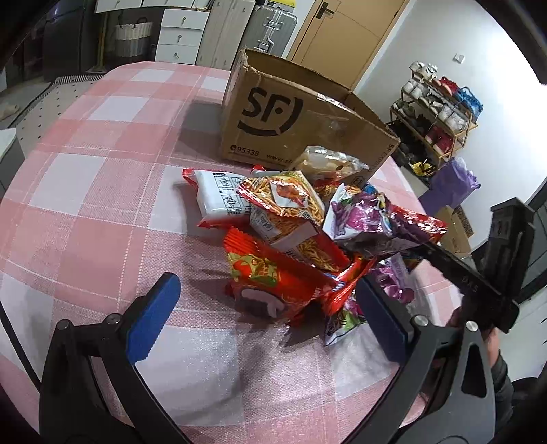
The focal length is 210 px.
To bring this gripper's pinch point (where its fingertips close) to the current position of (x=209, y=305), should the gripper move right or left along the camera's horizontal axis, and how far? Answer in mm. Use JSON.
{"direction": "left", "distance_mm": 57}

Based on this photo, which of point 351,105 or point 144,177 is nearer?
point 144,177

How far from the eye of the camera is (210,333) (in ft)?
0.55

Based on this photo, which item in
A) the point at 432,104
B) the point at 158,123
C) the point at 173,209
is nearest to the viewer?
the point at 173,209

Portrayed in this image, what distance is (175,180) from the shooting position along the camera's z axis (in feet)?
0.85

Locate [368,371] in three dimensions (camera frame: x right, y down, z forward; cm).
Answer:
(12.7, 20.0, 18.9)

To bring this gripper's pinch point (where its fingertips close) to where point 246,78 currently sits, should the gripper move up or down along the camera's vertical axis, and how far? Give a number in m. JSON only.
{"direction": "up", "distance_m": 0.187}

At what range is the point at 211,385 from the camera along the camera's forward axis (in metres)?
0.14

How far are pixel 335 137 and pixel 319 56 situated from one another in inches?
127.68

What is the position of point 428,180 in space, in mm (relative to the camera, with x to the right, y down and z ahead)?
(1272, -274, 1306)

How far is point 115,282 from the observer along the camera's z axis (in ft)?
0.52

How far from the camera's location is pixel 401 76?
6.771 ft

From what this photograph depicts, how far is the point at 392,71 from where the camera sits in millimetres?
2213

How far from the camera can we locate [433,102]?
1.38 meters

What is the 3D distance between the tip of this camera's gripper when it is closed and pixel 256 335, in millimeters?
98

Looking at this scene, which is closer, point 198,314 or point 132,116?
point 198,314

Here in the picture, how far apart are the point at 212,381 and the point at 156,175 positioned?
255mm

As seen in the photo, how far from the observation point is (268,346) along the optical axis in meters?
0.18

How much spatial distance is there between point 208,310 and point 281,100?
24.1 cm

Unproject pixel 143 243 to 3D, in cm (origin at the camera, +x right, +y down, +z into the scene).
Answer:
(-13.1, 3.0, 19.3)

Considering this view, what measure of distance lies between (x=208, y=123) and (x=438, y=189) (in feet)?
6.16

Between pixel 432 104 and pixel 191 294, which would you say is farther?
pixel 432 104

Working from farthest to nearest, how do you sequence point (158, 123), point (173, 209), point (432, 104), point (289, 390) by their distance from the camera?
point (432, 104) > point (158, 123) > point (173, 209) > point (289, 390)

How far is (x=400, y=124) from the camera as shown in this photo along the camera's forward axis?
1930 mm

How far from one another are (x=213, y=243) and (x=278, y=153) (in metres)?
0.15

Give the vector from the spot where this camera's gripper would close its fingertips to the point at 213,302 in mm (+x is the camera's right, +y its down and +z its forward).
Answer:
(-53, 50, 57)

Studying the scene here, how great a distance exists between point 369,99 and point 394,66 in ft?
2.51
